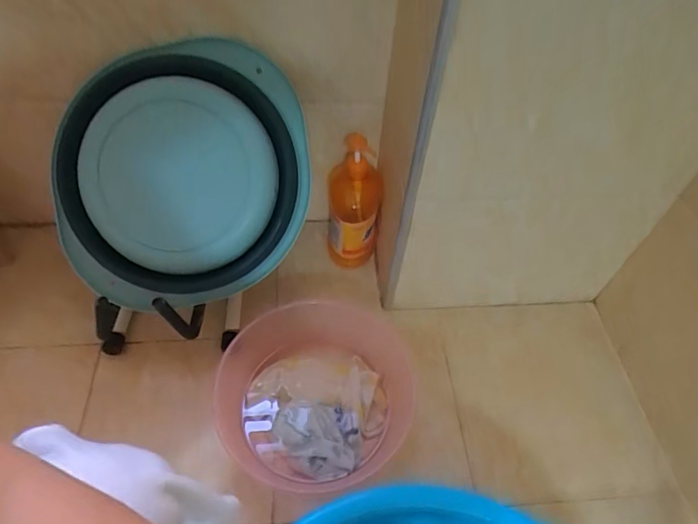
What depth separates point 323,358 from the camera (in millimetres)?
773

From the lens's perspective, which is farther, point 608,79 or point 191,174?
point 191,174

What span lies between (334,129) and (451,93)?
14.68 inches

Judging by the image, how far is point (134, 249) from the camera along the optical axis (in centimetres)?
68.0

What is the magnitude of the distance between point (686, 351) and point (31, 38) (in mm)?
1065

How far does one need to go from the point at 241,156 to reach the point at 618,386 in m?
0.747

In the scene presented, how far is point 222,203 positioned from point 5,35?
37.5 cm

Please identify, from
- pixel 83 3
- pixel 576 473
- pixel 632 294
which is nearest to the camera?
pixel 83 3

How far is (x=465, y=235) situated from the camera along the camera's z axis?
0.741m

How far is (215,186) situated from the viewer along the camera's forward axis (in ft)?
2.262

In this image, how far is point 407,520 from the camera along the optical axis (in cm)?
55.5

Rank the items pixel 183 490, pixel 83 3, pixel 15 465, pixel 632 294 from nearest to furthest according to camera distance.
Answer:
1. pixel 15 465
2. pixel 183 490
3. pixel 83 3
4. pixel 632 294

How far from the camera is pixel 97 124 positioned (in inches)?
25.76

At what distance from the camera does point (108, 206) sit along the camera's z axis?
67.2cm

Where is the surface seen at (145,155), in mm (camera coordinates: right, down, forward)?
(-296, -155, 683)

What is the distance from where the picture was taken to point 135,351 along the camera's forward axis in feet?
2.671

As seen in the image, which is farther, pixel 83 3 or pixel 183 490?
pixel 83 3

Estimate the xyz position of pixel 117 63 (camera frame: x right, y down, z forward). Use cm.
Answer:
(-33.8, -29.0, 68.7)

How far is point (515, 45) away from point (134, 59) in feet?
1.714

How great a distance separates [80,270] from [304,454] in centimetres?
42.8

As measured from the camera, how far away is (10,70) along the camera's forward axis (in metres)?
0.693

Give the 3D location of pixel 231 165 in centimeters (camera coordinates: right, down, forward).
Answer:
(-16.9, -13.9, 67.6)
